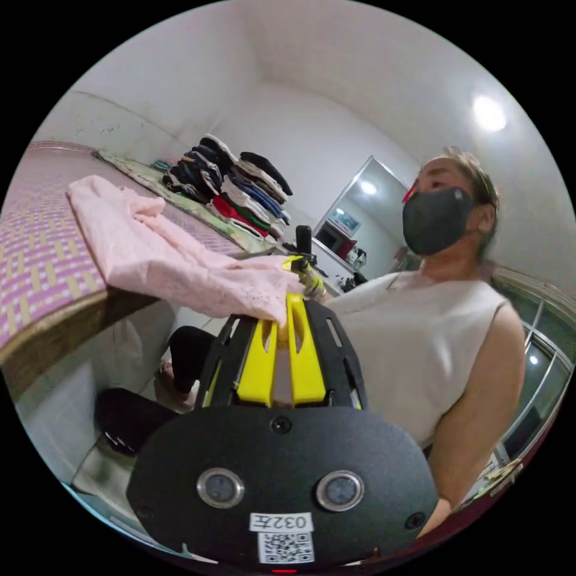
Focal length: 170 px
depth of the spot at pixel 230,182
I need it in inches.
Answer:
about 28.0 inches
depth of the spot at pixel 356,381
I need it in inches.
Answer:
about 2.6 inches
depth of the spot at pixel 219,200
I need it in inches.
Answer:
about 29.1 inches
